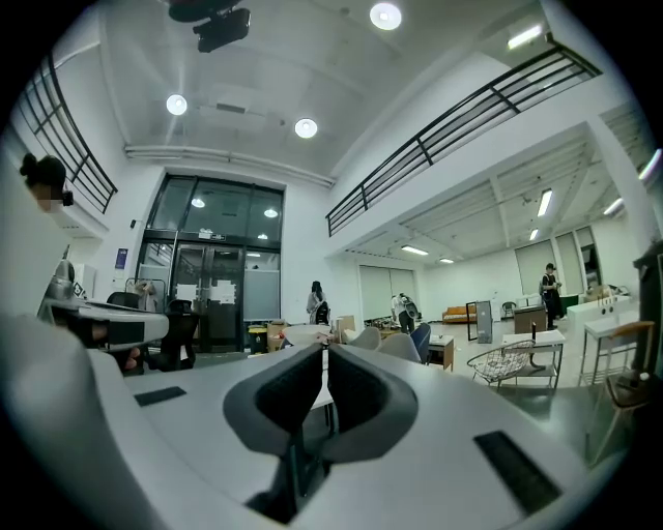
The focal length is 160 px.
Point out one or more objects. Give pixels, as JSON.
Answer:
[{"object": "pan", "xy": [306, 332]}]

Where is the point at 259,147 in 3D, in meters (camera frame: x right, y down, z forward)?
(-1.826, -3.206, 3.405)

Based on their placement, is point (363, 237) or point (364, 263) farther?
point (364, 263)

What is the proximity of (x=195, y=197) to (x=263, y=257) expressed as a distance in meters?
2.45

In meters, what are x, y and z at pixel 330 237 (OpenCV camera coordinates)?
(0.085, -0.731, 3.880)

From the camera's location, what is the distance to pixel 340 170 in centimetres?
408.7

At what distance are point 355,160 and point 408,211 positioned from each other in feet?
8.03

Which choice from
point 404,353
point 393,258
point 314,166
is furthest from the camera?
point 393,258

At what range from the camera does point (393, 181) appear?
2.47 meters

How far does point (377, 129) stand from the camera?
2.84m

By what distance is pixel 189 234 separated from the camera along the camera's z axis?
2808mm

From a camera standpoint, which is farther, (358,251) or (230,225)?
(358,251)

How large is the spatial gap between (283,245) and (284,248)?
3.19 inches

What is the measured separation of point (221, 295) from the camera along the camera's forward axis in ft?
9.89

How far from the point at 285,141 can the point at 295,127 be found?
0.77m

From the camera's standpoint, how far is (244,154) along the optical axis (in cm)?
315.7

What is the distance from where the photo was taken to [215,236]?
3137 millimetres

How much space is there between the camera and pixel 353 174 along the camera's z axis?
3562 mm
